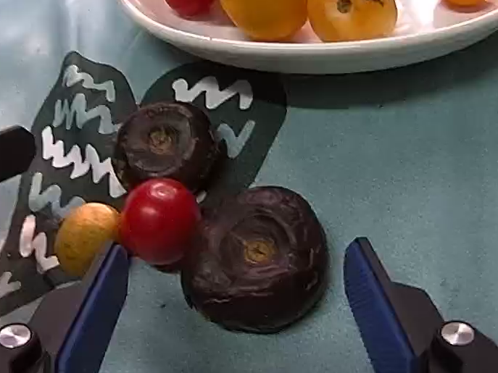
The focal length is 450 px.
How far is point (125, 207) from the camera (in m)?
0.14
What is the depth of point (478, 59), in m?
0.18
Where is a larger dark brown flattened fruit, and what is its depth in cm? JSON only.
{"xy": [256, 266], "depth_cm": 12.4}
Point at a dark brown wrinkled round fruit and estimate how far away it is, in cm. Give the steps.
Pixel: (165, 143)
Edges: (115, 143), (225, 149)
Span in the image = sqrt((225 - 115)^2 + (149 - 143)^2) = 110 px
Actual span ≈ 4.4 cm
Distance = focal length * actual span / span in the image = 450 * 4.4 / 110 = 18.0 cm
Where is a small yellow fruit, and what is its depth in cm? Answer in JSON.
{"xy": [87, 237], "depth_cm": 14.3}
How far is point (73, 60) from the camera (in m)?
0.24
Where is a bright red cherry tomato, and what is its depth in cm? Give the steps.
Pixel: (159, 219)
Edges: (141, 259), (179, 181)
Span in the image = sqrt((179 - 141)^2 + (259 - 181)^2) = 87 px
Actual span ≈ 2.9 cm
Distance = focal length * actual span / span in the image = 450 * 2.9 / 87 = 15.0 cm
